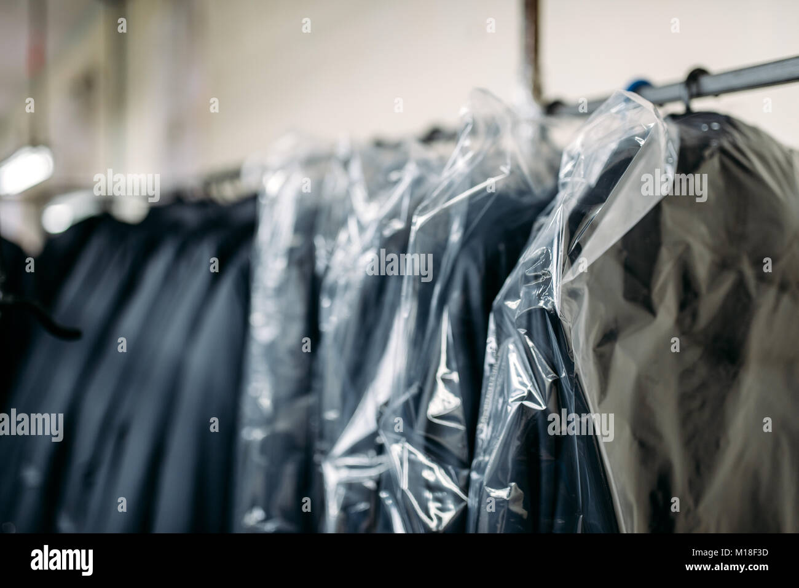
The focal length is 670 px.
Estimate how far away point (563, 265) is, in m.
0.788
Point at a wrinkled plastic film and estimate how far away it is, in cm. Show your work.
Position in the image: (542, 338)
Opposite edges: (513, 531), (618, 93)
Size in pixels = sqrt((618 - 513)^2 + (531 - 93)^2) = 450 px
Actual size ≈ 55.0 cm
Depth = focal length * actual size / size in pixels = 670 * 55.0 / 450 = 81.9 cm
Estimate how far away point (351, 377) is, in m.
1.098
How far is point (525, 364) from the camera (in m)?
0.819
